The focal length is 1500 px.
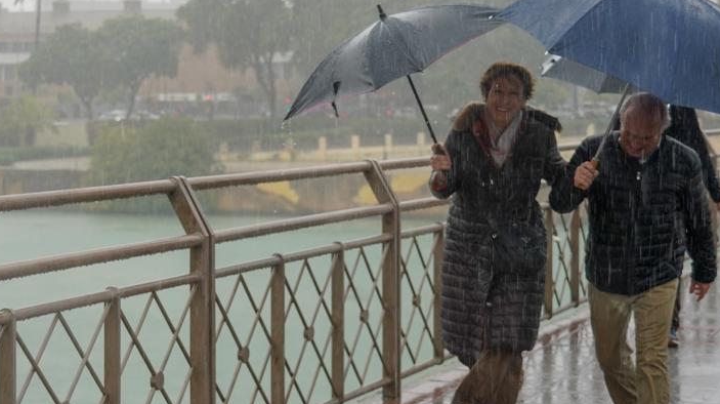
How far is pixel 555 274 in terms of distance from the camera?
1026 centimetres

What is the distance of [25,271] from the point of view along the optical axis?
454cm

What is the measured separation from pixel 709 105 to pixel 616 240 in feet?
2.66

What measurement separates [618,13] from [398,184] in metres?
70.7

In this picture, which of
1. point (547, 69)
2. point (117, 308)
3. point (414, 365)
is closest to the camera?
point (117, 308)

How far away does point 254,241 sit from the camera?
67173 mm

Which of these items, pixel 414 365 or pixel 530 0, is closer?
pixel 530 0

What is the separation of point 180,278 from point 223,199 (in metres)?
73.1

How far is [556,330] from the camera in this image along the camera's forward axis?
9016 millimetres

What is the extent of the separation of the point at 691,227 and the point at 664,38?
0.88 metres

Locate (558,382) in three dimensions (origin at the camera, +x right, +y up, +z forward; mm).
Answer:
(976, -890, 7462)

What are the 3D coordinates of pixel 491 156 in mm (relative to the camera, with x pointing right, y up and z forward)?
(481, 168, 5555)

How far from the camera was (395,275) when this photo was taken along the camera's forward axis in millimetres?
6919

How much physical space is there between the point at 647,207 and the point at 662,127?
0.29 m

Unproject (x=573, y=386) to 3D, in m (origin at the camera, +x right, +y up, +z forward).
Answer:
(1.04, -0.89, 7.38)

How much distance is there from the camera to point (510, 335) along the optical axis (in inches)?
223

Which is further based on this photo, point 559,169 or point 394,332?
point 394,332

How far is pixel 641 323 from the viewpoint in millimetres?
5485

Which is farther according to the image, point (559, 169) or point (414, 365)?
point (414, 365)

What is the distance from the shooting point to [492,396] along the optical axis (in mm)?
5782

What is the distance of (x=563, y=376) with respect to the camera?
7.62 metres

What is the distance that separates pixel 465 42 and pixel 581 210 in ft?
20.5

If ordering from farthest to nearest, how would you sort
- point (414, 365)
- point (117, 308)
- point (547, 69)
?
point (414, 365) > point (547, 69) > point (117, 308)
